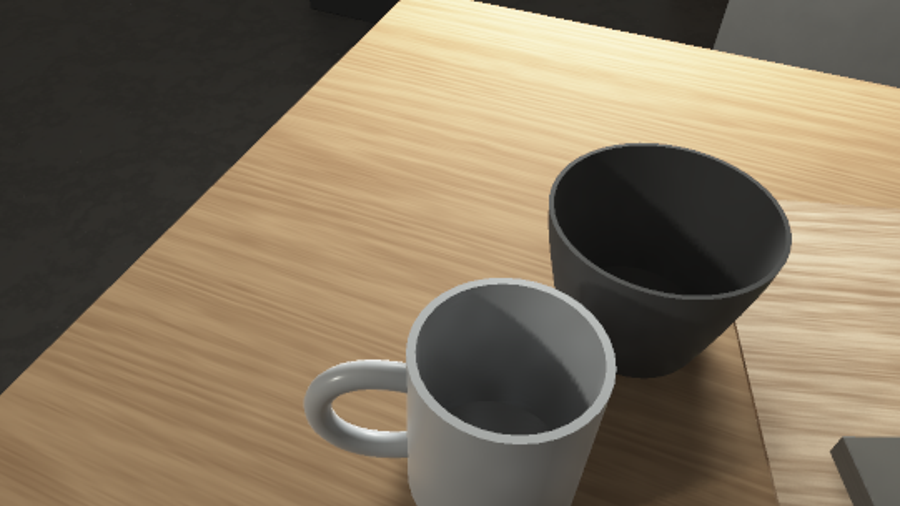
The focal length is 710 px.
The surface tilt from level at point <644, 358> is 76°.
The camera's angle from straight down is 46°.
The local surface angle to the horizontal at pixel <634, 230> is 76°.
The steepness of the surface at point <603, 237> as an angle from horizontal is 76°.
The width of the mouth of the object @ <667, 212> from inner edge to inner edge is 4 inches.
